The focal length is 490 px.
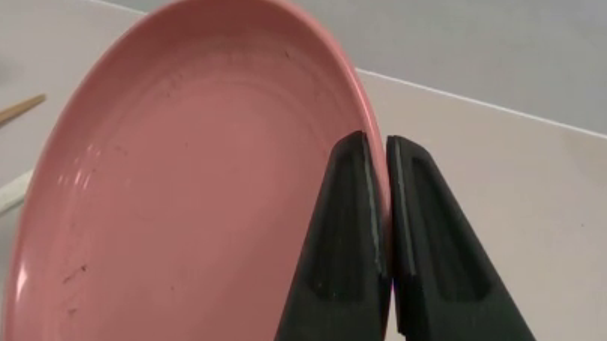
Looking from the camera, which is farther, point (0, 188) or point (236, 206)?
point (0, 188)

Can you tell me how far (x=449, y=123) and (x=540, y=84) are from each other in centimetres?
13.5

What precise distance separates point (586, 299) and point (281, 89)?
428 millimetres

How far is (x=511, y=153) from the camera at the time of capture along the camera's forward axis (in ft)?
2.152

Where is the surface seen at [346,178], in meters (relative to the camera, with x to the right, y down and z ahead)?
(0.010, 0.002, 0.113)

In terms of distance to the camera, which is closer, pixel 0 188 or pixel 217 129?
pixel 217 129

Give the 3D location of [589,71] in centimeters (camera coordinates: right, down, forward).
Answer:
(38.2, -13.3, 61.9)

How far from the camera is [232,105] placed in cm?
18.4

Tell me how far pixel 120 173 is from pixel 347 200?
137mm

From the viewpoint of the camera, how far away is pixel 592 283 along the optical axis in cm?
46.9

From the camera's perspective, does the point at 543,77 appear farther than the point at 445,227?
Yes

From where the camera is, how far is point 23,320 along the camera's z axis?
0.209 meters

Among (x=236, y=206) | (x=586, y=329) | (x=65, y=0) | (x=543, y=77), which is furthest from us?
(x=65, y=0)

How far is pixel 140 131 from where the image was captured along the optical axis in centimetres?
21.0

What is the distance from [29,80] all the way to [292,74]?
0.682 meters

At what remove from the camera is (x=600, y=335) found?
16.46 inches

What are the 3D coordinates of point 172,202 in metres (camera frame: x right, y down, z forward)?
(-0.051, 0.012, 0.196)

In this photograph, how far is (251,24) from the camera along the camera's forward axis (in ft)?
0.566

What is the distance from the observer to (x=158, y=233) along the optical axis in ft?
0.645

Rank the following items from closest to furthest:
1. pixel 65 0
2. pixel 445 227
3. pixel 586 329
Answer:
pixel 445 227 → pixel 586 329 → pixel 65 0

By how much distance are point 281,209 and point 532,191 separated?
517 mm

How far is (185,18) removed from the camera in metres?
0.187
